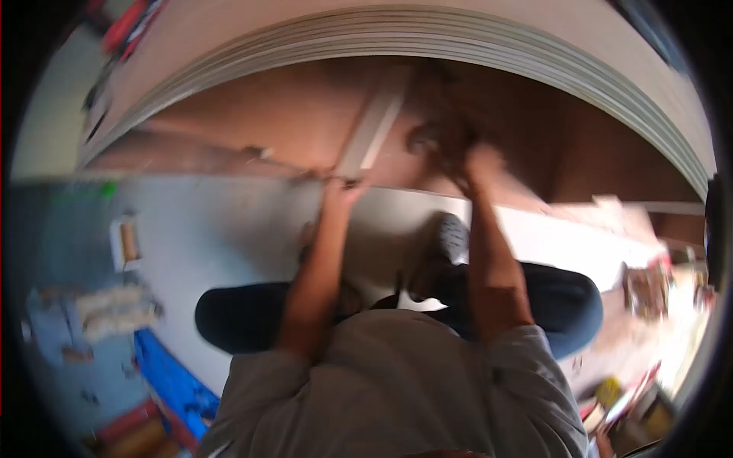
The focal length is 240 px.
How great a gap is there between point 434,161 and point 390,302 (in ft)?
1.188

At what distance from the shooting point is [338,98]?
1.794ft

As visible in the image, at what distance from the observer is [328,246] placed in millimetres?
444

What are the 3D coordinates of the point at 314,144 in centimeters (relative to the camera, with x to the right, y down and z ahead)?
(-13.4, -23.0, 58.1)

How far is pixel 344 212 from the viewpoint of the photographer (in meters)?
0.487

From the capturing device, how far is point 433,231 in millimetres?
659

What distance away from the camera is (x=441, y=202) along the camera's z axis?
665 mm

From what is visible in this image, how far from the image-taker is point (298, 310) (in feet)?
1.179

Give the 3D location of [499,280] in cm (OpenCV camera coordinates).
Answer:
(19.6, 7.1, 29.8)

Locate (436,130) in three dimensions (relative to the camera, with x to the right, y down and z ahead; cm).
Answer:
(18.6, -26.5, 55.2)

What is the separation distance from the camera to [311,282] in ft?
1.299

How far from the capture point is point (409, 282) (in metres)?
0.661

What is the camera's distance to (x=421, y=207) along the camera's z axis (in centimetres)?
67.7
